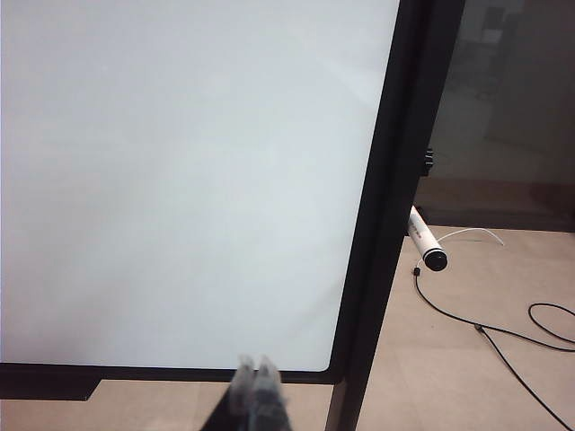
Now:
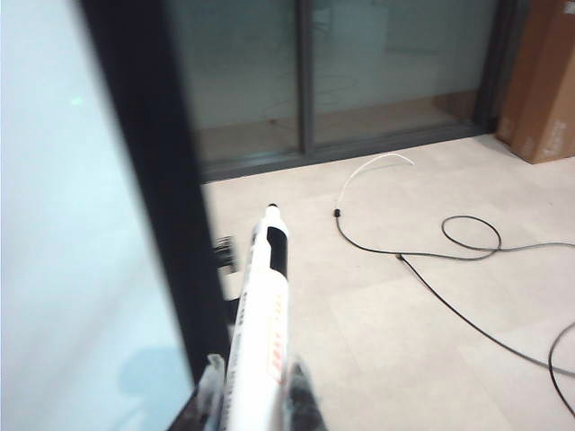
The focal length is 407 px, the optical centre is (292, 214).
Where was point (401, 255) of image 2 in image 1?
[480, 327]
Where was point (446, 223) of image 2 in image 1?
[533, 307]
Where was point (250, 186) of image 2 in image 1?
hidden
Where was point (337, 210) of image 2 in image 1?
[417, 269]
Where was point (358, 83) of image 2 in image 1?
[459, 154]
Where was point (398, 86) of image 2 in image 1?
[499, 165]
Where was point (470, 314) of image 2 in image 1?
[551, 403]
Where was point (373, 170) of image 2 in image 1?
[458, 241]
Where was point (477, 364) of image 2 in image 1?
out of view
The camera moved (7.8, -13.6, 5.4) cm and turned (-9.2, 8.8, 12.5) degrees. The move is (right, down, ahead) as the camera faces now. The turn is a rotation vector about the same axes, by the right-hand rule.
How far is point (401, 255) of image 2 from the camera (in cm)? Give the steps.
Same point in image 1: (480, 327)
Lens distortion: small
Corrected for the turn = (480, 327) rotated by (9.2, -8.8, -12.5) degrees = (417, 222)
Disparity in y = 222 - 255 = -33 px
Pixels from centre = 222 - 214 = 8 px
Depth = (focal length × move down - pixels from centre × move ahead) / disparity = (407 × (-13.6) - 8 × 5.4) / (-33) = (-5535.2 - 43.2) / (-33) = -5578.4 / (-33) = 169.0 cm
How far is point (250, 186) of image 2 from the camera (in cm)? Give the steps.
Same point in image 1: hidden, so can't triangulate
Depth by eye ≈ 213.2 cm
